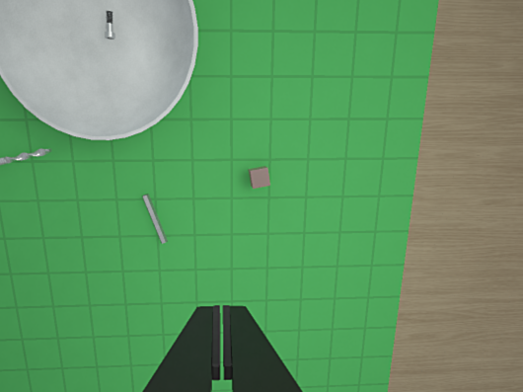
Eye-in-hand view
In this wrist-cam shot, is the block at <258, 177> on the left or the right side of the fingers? Right, I think.
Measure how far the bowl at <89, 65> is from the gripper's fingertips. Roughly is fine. 31cm, roughly.
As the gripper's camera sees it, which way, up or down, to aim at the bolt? That's a move up.
